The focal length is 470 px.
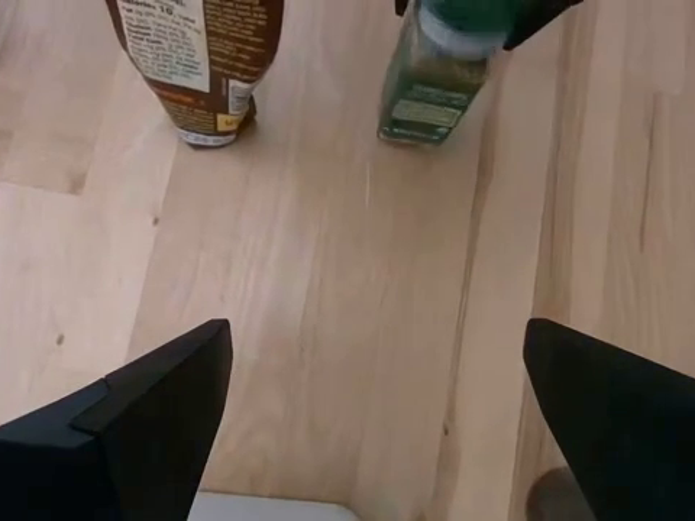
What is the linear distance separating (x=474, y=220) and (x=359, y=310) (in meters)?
0.093

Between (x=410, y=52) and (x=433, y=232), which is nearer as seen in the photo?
(x=410, y=52)

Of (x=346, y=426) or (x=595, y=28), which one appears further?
(x=595, y=28)

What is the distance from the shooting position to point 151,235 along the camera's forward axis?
269 millimetres

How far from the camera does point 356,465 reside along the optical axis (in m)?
0.266

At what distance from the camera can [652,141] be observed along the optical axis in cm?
32.8

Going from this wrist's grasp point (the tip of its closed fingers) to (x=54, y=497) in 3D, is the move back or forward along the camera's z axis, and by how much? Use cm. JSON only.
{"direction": "back", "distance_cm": 6.0}

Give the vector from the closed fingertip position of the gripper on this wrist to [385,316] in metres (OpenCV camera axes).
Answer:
(0.016, 0.013, 0.172)

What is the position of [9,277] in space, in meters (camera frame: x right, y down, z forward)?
(-0.189, 0.009, 0.253)

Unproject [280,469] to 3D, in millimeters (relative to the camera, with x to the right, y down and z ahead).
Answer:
(-38, 117, 259)

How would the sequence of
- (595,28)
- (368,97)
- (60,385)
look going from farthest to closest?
(595,28), (368,97), (60,385)

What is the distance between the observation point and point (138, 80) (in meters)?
0.281

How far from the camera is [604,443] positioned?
0.262ft

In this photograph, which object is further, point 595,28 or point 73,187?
point 595,28

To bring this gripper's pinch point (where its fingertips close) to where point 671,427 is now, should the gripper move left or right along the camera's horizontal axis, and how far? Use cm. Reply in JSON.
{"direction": "right", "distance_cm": 3.9}

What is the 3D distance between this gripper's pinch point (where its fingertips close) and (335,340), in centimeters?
16.8

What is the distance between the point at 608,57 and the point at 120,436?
38.3 centimetres

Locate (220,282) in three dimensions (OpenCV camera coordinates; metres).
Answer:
(-0.074, 0.013, 0.270)

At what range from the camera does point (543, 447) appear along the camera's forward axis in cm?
28.3

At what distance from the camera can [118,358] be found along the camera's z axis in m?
0.256

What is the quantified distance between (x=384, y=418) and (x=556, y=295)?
134mm

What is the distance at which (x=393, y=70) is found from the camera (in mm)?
252

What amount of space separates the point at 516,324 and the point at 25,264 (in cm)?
29.0

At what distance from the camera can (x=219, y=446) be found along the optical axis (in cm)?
25.7

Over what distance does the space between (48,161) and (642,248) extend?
0.375m

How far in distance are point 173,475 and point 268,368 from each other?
19.3cm

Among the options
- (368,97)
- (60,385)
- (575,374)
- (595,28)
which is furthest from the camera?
(595,28)
